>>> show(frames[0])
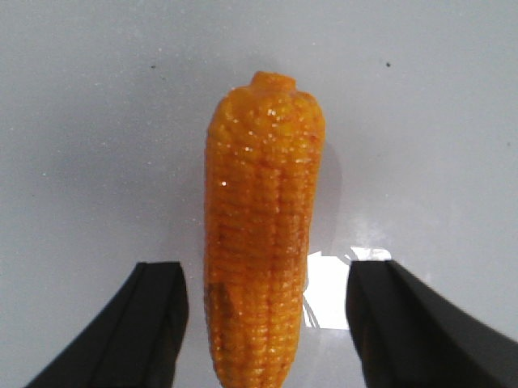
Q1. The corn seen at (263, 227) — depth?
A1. It's 14.1 cm away.

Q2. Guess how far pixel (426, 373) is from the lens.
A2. Depth: 7.6 cm.

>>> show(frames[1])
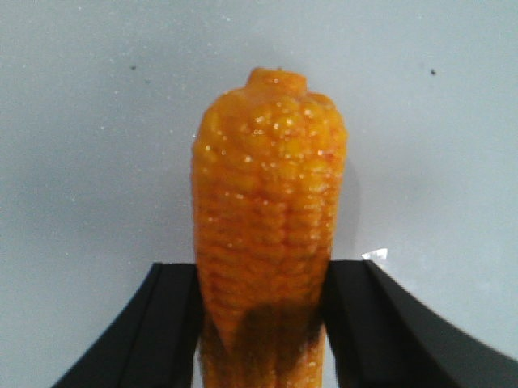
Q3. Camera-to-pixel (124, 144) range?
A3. 14.2 cm from the camera.

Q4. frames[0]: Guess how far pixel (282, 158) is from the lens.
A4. I'd estimate 13.8 cm.

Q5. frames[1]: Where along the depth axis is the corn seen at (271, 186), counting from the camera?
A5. Maybe 9.6 cm.

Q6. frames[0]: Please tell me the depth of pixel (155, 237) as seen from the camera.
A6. 18.7 cm or so.

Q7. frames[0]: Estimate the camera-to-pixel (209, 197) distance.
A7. 14.6 cm, roughly.

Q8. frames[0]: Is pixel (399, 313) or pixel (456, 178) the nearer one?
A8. pixel (399, 313)

